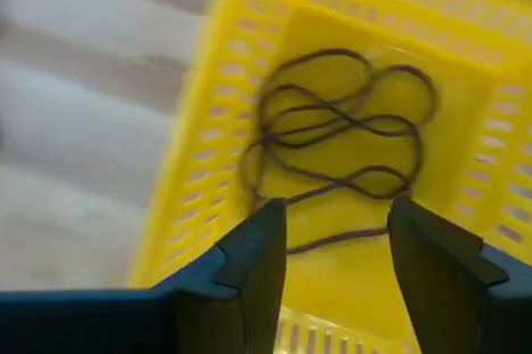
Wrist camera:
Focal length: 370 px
Compute the x-y correction (end-effector frame, no approach) needed to point the gripper at the yellow basket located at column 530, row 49. -> right by 64 mm; up by 43 mm
How far should I advance the hand so its fingertips are level with the yellow basket? -> ~32 mm
